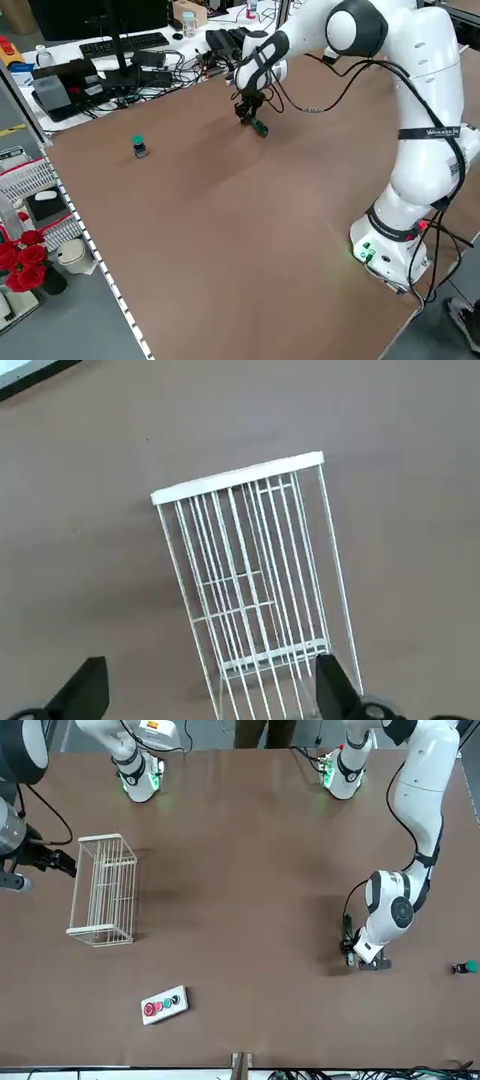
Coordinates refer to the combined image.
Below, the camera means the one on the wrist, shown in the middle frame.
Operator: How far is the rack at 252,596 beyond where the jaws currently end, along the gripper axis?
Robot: Something like 38.9 centimetres.
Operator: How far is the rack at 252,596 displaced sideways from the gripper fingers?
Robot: Around 3.4 centimetres right.
